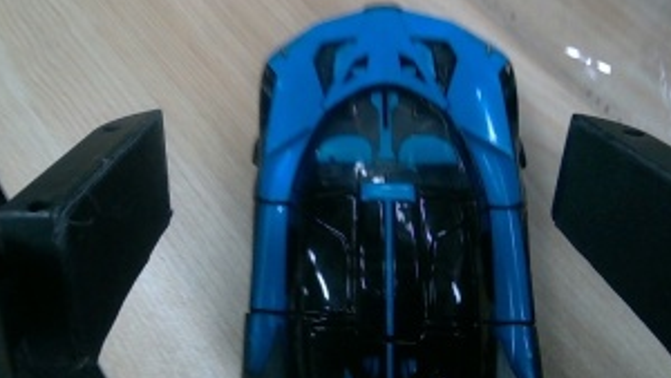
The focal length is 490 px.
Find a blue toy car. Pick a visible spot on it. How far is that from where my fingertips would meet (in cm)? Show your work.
Where the fingertips would meet: pixel (350, 153), depth: about 11.2 cm
Blue toy car: pixel (394, 298), depth: about 9.8 cm
Ahead = object depth - fingertip depth = 9.8 - 11.2 = -1.4 cm
Right of the fingertips: about 0.8 cm
Down from the fingertips: about 2.8 cm
Straight-line distance = sqrt(ahead^2 + right^2 + down^2) = sqrt((-1.4)^2 + 0.8^2 + 2.8^2) = 3.2 cm
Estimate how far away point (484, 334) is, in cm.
9.9
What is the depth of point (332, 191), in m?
0.11
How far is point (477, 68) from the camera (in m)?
0.12
